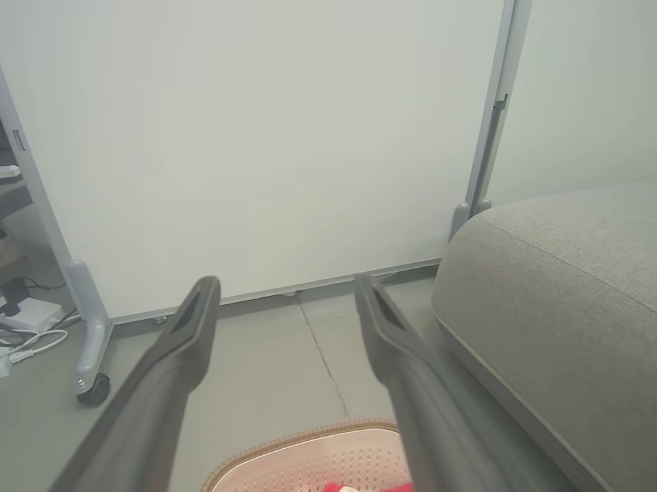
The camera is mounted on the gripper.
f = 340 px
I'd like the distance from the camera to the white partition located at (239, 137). 24.9 inches
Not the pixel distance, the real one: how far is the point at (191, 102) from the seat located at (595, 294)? 25.7 inches
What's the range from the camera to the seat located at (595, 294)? 16.7 inches
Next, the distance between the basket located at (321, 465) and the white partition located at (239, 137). 21.9 inches
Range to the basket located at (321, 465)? 17.5 inches
